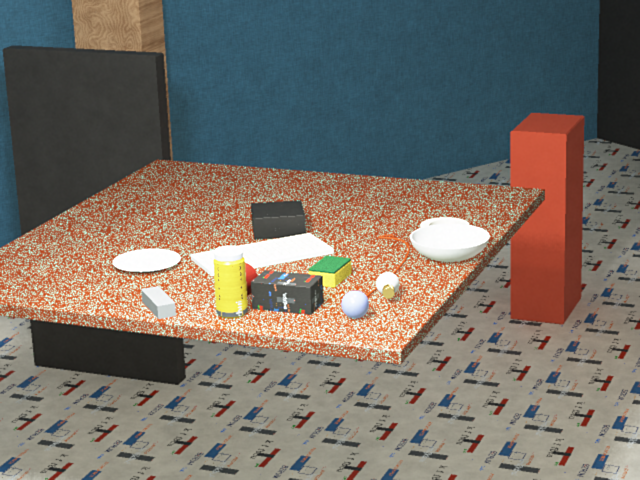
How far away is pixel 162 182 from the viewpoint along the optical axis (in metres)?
4.231

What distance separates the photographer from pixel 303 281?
3.271 meters

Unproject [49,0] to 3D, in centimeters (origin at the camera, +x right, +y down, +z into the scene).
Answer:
(-95.6, -84.6, 556.3)

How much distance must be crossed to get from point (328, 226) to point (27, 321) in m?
1.825

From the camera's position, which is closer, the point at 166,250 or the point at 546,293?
the point at 166,250

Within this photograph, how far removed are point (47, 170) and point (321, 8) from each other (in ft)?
6.184

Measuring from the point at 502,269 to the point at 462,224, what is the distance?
2.021m

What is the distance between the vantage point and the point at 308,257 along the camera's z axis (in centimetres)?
359.5

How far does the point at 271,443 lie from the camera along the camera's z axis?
171.22 inches

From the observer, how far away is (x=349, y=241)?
12.145ft

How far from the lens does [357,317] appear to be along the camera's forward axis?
3214mm

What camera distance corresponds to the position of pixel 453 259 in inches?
137.90

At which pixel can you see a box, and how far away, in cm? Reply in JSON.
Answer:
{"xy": [278, 219], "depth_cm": 372.7}

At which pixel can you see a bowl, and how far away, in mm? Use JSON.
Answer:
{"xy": [449, 241], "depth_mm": 3632}

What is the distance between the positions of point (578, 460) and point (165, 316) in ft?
4.676

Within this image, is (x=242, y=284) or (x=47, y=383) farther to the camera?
(x=47, y=383)

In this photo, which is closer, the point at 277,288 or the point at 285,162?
the point at 277,288

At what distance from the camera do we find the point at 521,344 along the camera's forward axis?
495.9 centimetres

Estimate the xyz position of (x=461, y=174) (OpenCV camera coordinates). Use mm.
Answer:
(610, -283, 6793)
